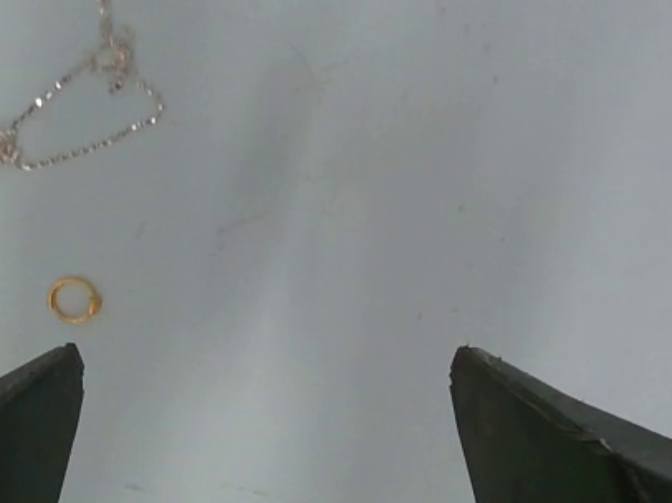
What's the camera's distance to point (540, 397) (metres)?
0.110 metres, roughly.
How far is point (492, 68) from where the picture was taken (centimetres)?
Approximately 33.4 centimetres.
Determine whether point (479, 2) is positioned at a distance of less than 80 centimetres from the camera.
yes
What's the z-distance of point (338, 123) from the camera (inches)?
It's 12.7 inches away.
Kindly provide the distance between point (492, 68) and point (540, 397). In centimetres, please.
roughly 25.5 centimetres
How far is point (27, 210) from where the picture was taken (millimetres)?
The camera is 298 millimetres from point (27, 210).
